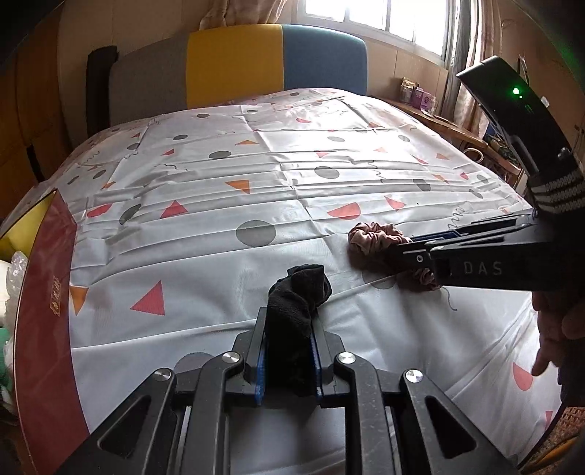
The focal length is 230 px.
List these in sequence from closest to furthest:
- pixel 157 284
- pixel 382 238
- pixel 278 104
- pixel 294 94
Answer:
1. pixel 157 284
2. pixel 382 238
3. pixel 278 104
4. pixel 294 94

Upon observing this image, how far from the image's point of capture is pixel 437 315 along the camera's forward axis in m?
0.129

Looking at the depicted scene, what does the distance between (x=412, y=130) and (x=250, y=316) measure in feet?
1.714

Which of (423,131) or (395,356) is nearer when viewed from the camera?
(395,356)

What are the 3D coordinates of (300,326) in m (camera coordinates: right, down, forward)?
(0.005, 0.029, 0.090)

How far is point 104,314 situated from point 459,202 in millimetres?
409

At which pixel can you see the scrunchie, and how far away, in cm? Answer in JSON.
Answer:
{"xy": [372, 238], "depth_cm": 15.7}

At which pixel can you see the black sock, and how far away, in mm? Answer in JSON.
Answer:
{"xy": [298, 303], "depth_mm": 101}

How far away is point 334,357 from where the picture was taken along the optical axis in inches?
2.93

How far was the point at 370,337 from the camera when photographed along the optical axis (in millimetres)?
119

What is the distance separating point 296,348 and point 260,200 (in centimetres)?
15.0

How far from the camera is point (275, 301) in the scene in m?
0.100

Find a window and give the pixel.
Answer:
[384,18]

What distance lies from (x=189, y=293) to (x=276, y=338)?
7.0 centimetres

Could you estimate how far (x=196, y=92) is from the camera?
638 millimetres

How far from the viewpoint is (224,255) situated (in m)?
0.155

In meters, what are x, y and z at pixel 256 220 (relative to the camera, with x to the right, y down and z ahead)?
(-0.026, -0.029, 0.184)

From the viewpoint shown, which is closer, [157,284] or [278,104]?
[157,284]

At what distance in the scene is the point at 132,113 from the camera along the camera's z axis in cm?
61.2

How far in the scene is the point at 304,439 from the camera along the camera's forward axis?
0.079m
